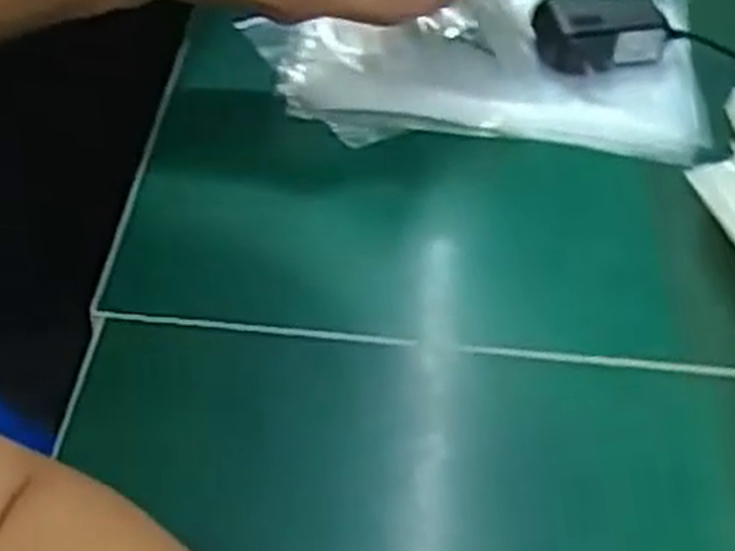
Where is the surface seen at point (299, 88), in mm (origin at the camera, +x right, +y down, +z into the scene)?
(-37, -104, 596)

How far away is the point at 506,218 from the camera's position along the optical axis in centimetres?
54.6

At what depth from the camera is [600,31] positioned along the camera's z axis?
1.985ft

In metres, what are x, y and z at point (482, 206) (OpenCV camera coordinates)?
(0.060, -0.036, 0.553)

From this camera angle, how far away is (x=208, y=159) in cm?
55.8

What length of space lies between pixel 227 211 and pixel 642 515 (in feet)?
0.80

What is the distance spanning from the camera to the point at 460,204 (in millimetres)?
553

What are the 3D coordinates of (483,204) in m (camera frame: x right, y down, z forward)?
(0.060, -0.037, 0.553)

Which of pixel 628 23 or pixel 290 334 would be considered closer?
pixel 290 334

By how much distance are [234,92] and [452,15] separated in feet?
0.49

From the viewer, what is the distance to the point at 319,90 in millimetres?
587

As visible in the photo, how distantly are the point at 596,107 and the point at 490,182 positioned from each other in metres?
0.08

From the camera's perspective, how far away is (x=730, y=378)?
0.48 m

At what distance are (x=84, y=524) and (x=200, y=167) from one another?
272mm

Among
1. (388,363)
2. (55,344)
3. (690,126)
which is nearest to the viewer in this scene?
(388,363)

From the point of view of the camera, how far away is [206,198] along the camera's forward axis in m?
0.54

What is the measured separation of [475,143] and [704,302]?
15.0 centimetres

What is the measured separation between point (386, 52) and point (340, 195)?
10.5 cm

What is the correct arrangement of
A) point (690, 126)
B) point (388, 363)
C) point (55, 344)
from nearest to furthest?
point (388, 363)
point (690, 126)
point (55, 344)

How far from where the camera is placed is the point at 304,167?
559mm

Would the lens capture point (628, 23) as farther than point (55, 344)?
No

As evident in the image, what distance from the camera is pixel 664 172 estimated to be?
22.01 inches

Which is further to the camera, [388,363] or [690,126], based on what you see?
[690,126]
